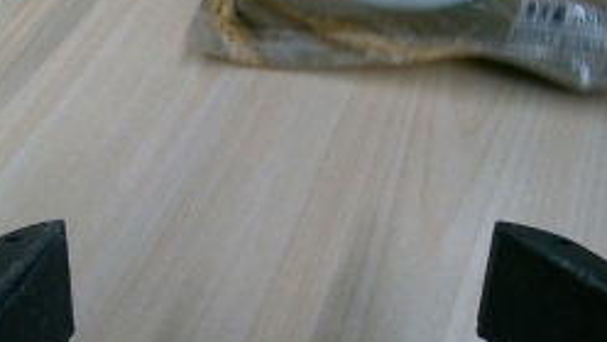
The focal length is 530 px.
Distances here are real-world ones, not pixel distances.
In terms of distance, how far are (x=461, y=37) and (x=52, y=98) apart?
0.432ft

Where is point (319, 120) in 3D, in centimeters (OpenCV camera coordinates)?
(0.4, -1.5, 17.2)

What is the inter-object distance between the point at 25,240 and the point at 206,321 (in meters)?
0.061

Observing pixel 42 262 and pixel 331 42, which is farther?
pixel 331 42

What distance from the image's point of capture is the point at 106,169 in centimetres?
14.9

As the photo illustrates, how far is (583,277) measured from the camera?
7.8 cm

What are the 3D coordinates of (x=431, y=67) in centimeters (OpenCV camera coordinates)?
(4.3, -3.5, 19.2)

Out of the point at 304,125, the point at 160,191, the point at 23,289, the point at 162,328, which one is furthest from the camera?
the point at 304,125

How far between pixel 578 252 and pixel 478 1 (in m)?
0.120

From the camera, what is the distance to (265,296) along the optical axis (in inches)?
5.42

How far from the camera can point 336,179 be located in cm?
16.1

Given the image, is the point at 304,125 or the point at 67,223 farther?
the point at 304,125

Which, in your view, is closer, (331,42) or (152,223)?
(152,223)

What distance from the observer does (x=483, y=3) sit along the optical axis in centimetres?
18.5

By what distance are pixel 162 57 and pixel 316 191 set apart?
0.225 ft

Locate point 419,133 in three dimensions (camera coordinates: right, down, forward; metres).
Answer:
(0.036, -0.012, 0.176)

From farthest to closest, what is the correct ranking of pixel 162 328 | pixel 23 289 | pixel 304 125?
pixel 304 125 → pixel 162 328 → pixel 23 289

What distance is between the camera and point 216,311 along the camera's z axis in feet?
0.436

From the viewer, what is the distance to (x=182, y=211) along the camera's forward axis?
0.480ft

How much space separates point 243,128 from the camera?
165 millimetres

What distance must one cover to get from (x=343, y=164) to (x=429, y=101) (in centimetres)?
4.0

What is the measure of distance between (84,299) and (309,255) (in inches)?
2.40

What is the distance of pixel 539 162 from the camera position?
178 mm
